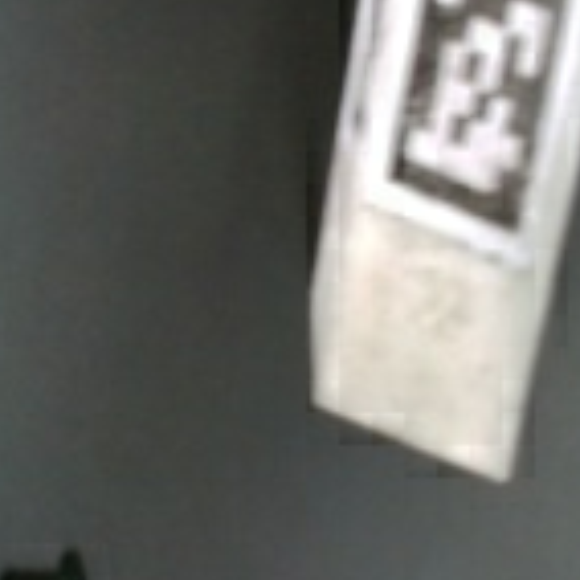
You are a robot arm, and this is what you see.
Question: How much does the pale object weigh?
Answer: I can't tell its weight from the photo.

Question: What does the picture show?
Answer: A blurry, pale block-like object with a black-and-white patterned marker on it hangs into view against a plain dark grey background, with a small dark shape in the bottom-left corner.

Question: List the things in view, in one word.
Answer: Block

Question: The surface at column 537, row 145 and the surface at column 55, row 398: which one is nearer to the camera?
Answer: Pretty sure it's the surface at column 537, row 145.

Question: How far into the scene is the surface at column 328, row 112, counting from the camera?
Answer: 5in or so.

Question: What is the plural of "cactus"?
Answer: Cacti or cactuses

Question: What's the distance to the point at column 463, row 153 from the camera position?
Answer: I'd say 3in.

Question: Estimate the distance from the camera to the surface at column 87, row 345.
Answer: Approximately 5in.

